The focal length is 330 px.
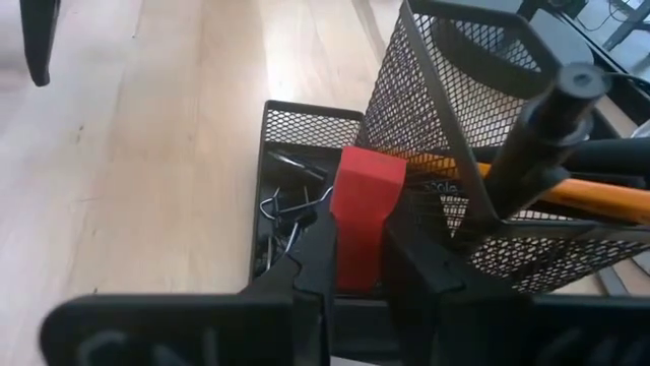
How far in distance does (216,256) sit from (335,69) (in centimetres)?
17.7

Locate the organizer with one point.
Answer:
(304, 124)

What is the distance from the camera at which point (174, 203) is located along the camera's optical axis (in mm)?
166

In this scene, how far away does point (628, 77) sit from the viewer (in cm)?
30.8

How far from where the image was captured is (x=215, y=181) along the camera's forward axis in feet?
0.589

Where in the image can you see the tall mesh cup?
(462, 112)

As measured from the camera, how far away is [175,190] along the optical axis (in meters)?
0.171

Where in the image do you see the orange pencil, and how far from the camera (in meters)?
(599, 198), 0.077 meters

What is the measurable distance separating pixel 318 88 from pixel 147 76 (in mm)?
117

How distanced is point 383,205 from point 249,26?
0.809 feet

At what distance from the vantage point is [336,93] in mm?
246

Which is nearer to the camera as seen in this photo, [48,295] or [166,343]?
[166,343]

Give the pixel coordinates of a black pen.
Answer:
(549,128)

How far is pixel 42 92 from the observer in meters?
0.195

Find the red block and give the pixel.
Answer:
(362, 207)

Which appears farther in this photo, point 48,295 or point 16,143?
point 16,143

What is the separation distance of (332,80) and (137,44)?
0.478 feet

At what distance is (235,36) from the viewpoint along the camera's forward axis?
0.877 feet

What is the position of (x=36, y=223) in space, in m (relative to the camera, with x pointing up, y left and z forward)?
(-0.019, 0.130, 0.148)

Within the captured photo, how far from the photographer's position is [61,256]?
0.141 metres

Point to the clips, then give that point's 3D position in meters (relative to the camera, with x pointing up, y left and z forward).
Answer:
(287, 207), at (-0.013, 0.018, 0.167)

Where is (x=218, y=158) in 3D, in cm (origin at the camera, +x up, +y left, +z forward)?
(1.4, 6.0, 19.0)

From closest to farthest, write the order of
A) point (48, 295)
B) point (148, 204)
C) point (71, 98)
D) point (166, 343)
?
point (166, 343) → point (48, 295) → point (148, 204) → point (71, 98)
